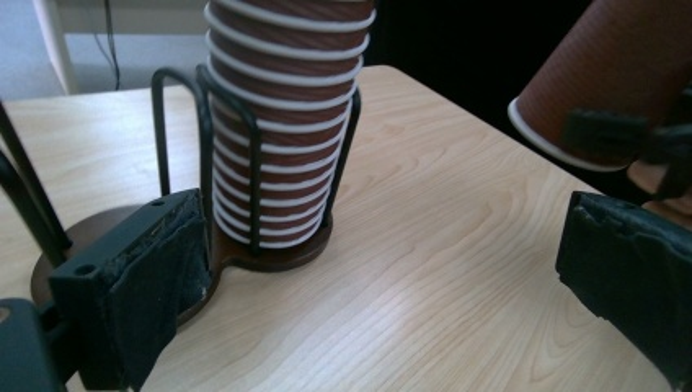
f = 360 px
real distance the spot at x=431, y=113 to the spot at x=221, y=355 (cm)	46.4
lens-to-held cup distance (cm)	20.9
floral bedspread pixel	Not visible.
